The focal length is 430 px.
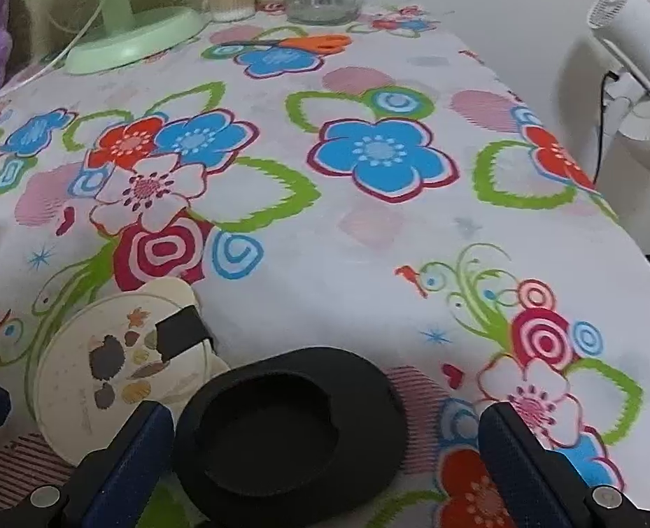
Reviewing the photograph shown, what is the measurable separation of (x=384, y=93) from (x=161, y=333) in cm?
22.5

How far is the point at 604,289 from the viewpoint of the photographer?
6.42 inches

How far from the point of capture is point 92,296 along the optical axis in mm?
171

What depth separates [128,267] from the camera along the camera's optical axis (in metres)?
0.181

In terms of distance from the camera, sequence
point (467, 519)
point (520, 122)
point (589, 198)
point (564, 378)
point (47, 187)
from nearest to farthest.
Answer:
1. point (467, 519)
2. point (564, 378)
3. point (589, 198)
4. point (47, 187)
5. point (520, 122)

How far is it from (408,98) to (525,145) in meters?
0.087

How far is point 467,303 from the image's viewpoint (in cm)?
16.1

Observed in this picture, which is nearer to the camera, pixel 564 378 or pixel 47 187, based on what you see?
pixel 564 378

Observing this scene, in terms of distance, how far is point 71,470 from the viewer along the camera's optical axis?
119 millimetres

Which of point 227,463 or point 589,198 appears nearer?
point 227,463

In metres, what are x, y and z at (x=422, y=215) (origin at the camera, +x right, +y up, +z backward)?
(0.045, 0.023, -0.197)

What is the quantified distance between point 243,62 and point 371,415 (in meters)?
0.322

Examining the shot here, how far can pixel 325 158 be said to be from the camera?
0.229 m

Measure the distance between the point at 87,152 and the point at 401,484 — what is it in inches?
10.70

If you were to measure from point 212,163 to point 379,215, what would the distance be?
101mm

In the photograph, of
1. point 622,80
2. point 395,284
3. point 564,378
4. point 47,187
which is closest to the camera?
point 564,378

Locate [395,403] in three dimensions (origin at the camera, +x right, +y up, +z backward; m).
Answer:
(0.022, -0.043, -0.129)

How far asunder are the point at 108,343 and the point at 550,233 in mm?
199

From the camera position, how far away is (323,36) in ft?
1.240

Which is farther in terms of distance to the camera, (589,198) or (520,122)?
(520,122)

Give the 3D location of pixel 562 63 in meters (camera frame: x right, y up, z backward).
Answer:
(0.394, 0.343, -0.587)

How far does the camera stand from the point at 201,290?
0.557 feet

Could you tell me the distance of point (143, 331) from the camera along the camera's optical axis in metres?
0.148
